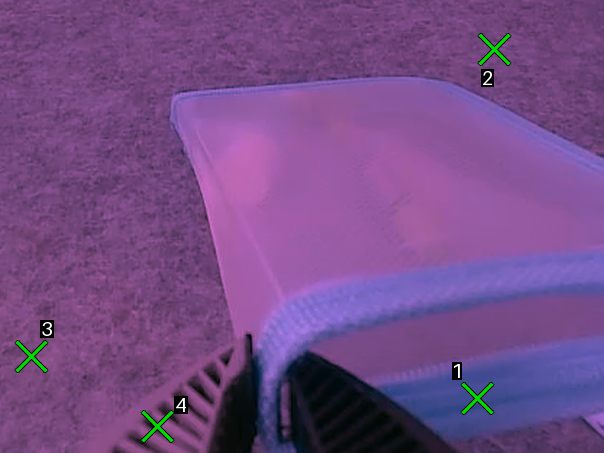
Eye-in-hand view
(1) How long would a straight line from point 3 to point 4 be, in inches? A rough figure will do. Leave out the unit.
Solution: 7
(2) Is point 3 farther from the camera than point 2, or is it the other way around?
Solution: point 2
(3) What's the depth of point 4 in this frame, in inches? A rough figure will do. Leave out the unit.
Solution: 4
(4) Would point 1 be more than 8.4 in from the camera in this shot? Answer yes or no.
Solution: no
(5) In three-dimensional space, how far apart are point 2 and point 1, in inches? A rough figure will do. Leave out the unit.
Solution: 10
